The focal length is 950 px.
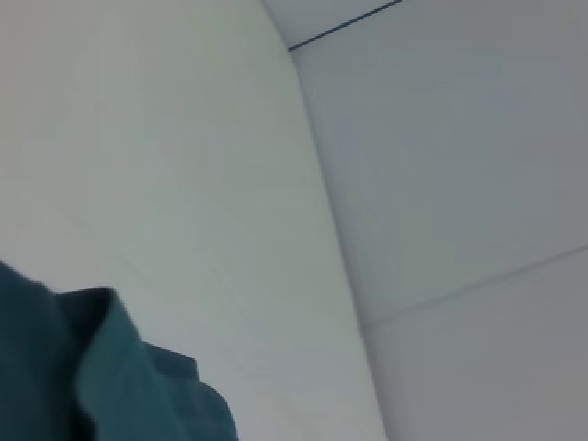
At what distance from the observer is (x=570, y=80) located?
3.227 ft

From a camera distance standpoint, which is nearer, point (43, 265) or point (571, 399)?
point (43, 265)

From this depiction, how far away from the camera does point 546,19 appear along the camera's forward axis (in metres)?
1.030

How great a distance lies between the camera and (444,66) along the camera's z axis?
106.1cm

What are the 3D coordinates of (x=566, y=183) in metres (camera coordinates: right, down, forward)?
(0.262, -0.035, 0.935)

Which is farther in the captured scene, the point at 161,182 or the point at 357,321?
the point at 357,321

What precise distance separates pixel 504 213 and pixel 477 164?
6.5 cm

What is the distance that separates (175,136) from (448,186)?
0.457 m

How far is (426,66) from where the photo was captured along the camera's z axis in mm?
1072

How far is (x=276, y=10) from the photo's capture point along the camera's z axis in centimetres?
109.5

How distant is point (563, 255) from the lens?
903mm

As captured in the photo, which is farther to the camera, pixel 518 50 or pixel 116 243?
pixel 518 50

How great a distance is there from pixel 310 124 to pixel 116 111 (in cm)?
59.5

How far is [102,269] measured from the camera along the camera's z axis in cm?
42.3

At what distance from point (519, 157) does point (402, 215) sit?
13.0 centimetres

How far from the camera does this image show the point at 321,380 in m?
0.726

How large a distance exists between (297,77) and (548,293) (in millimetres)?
407

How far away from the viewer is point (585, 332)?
0.862m

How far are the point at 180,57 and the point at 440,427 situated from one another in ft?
1.390

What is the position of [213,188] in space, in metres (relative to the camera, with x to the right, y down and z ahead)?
(-0.054, -0.022, 0.638)

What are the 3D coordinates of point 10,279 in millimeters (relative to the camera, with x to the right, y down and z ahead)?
(-100, 21, 334)

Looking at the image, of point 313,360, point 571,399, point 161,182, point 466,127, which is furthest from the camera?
point 466,127

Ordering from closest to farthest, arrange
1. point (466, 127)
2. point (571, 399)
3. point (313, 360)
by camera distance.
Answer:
point (313, 360)
point (571, 399)
point (466, 127)
